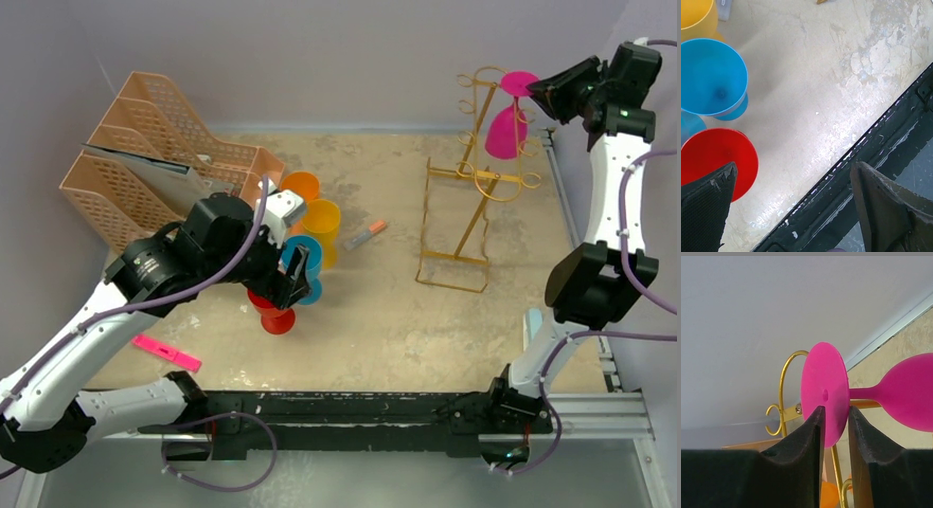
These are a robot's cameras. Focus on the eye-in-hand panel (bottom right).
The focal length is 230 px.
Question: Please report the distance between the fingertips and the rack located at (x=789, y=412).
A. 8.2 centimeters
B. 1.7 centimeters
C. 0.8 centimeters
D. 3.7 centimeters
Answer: A.

